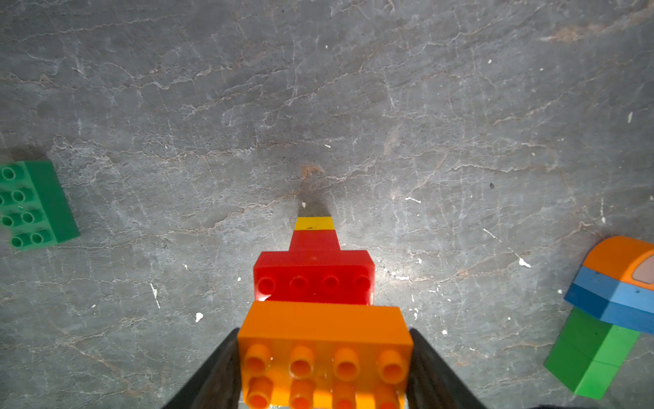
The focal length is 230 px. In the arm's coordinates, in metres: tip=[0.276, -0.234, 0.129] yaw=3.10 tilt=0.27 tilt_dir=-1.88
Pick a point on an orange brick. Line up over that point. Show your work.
Orange brick: at (325, 326)
Spot straight below the gripper: (324, 336)
Offset right in the image ~ 0.001 m
Offset up in the image ~ 0.012 m
Image right, in the arm's axes = (cos(yaw), sin(yaw)) = (cos(3.10), sin(3.10)) = (-0.999, 0.042)
Image up, in the arm's axes = (-sin(yaw), cos(yaw)) = (-0.042, -0.999)
Move = offset right * image right + offset up * image up = 0.001 * (-0.999, 0.042) + 0.012 * (-0.042, -0.999) = (-0.002, -0.012) m
Goal = tip + move = (0.276, -0.234) + (-0.002, -0.012) = (0.274, -0.246) m
Distance to move = sqrt((-0.002)**2 + (-0.012)**2) = 0.012 m
Lined up already (within 0.02 m)? 0.012 < 0.02, so yes
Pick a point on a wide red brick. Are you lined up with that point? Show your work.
Wide red brick: at (313, 269)
Spot straight below the gripper: (324, 336)
Offset right in the image ~ -0.004 m
Offset up in the image ~ 0.014 m
Image right, in the arm's axes = (cos(yaw), sin(yaw)) = (cos(3.10), sin(3.10)) = (-0.999, 0.042)
Image up, in the arm's axes = (-sin(yaw), cos(yaw)) = (-0.042, -0.999)
Move = offset right * image right + offset up * image up = -0.004 * (-0.999, 0.042) + 0.014 * (-0.042, -0.999) = (0.003, -0.014) m
Goal = tip + move = (0.276, -0.234) + (0.003, -0.014) = (0.279, -0.248) m
Distance to move = sqrt(0.003**2 + (-0.014)**2) = 0.014 m
Lined up (within 0.02 m)? 0.014 < 0.02, so yes
